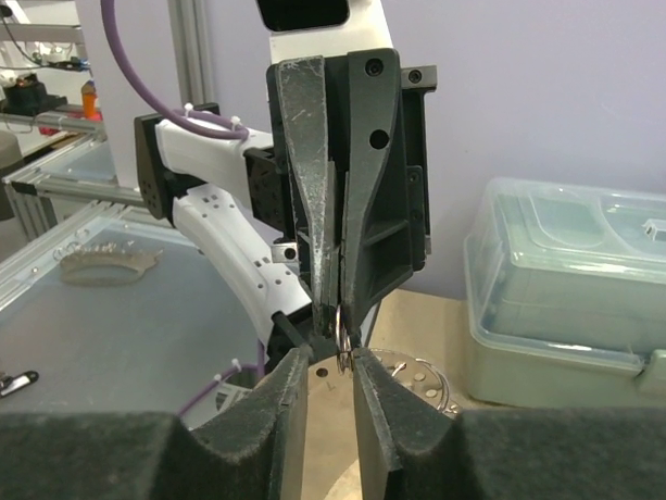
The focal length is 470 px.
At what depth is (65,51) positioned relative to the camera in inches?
49.04

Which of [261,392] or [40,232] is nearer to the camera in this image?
[261,392]

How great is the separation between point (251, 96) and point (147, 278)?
319mm

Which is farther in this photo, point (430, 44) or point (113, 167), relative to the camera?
point (113, 167)

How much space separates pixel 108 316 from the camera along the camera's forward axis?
655mm

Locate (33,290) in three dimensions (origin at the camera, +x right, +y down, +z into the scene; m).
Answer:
(-0.444, 0.060, 0.696)

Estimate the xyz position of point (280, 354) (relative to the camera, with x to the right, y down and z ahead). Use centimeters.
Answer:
(-5.0, 10.0, 44.8)

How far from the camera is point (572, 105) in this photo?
57.3 centimetres

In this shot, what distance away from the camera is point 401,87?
21.3 centimetres

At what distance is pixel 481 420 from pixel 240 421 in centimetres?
5.4

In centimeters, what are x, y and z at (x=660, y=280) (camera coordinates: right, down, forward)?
(30.4, 2.9, 43.2)

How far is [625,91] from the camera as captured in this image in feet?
1.80

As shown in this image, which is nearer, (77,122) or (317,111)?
(317,111)

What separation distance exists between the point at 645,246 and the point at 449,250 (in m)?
0.29

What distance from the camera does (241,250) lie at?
485mm

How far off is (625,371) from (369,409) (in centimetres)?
48.5

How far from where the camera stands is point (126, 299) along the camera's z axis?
0.69m

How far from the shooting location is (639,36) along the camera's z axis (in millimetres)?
518

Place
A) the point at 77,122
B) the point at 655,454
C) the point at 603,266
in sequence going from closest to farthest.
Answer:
the point at 655,454 < the point at 603,266 < the point at 77,122

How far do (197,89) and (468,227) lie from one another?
43.5 centimetres

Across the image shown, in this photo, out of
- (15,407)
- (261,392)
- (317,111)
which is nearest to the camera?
(261,392)

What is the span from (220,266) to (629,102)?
51.2cm

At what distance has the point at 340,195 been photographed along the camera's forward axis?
19.0 cm
